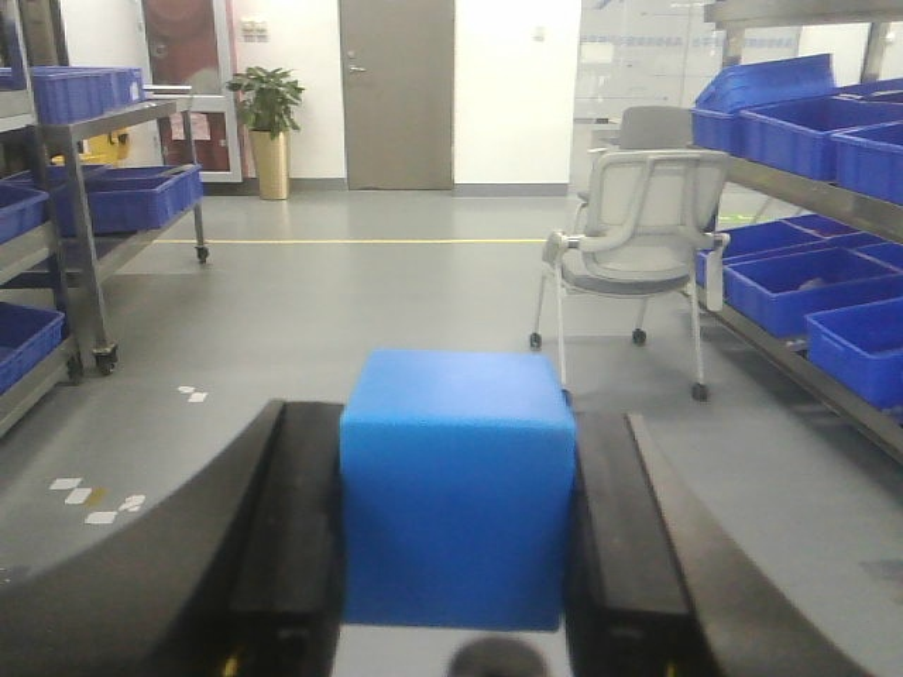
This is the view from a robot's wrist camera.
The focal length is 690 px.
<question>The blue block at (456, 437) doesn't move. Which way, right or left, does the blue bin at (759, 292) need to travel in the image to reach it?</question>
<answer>Left</answer>
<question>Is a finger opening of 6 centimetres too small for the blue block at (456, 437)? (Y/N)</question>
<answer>N</answer>
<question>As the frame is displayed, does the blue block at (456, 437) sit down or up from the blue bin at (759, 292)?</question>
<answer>Down</answer>
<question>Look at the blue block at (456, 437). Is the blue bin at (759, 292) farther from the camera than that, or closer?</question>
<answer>Farther</answer>
